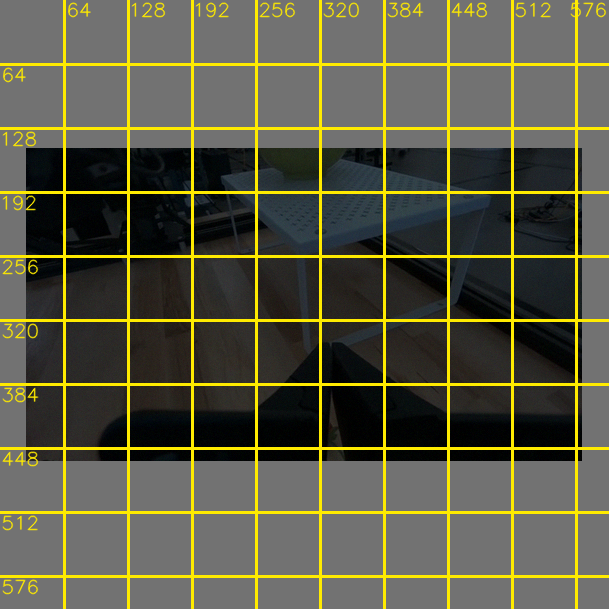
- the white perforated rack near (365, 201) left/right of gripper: right
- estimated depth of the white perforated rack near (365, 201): 303 millimeters
